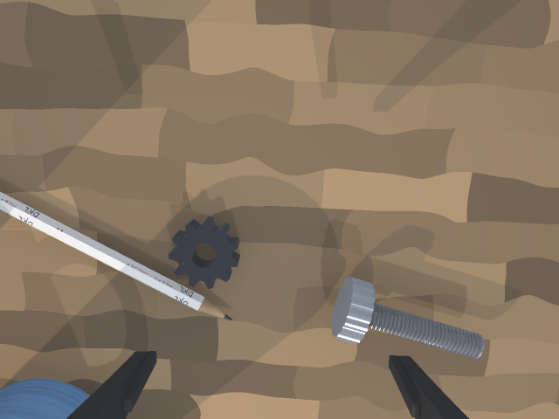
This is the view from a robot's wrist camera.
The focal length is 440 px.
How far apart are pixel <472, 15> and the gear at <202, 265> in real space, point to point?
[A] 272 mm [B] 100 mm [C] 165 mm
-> [C]
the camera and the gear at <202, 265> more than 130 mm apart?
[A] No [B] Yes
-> [B]
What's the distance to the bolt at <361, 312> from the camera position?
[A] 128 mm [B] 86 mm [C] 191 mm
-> [C]
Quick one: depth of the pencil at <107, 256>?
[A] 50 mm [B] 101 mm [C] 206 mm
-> [C]
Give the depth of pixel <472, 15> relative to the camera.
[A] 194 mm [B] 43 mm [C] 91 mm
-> [A]
